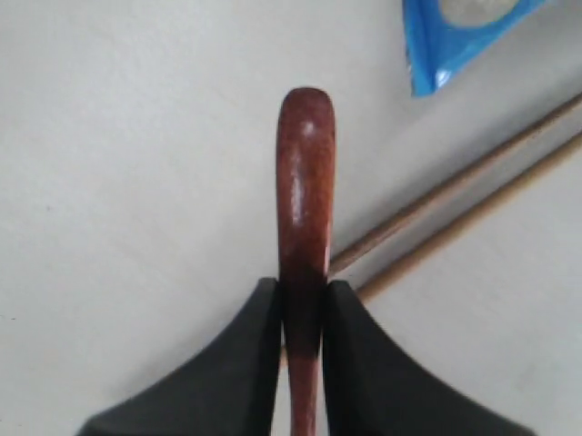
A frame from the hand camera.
Between point (132,295) and point (334,298), the one that lies farther from the camera is point (132,295).
Between point (146,108) and point (574,351), the one that lies farther from the camera is point (574,351).
The distance from point (574,351) to point (419,298) is 0.080 m.
From where the picture was taken, point (419,298) is about 0.195 m away.
The distance from the camera to point (23,231) comes out to 0.176 m.
Point (85,200) lies at roughly 0.175 m from the camera.
The vector from point (146,108) to point (132,295) has a length of 0.076 m.
